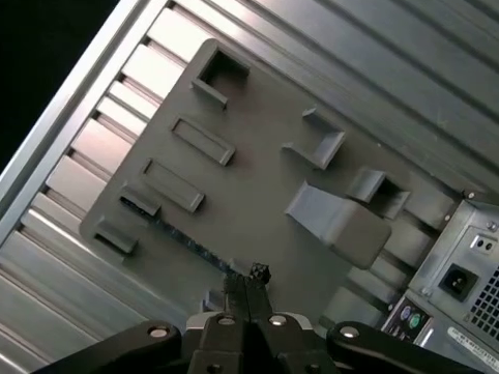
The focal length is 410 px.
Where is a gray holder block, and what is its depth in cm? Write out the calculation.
Pixel: (342, 224)
Edge pixels: (324, 244), (352, 201)
Span in the image = sqrt((352 - 324)^2 + (244 - 201)^2) = 51 px
True span ≈ 2.7 cm
Distance = focal length * true span / span in the image = 410 * 2.7 / 51 = 21.7 cm
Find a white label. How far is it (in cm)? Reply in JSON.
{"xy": [455, 335], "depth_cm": 27.7}
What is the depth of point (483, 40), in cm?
37.1
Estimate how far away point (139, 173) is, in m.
0.34
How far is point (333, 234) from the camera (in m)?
0.22
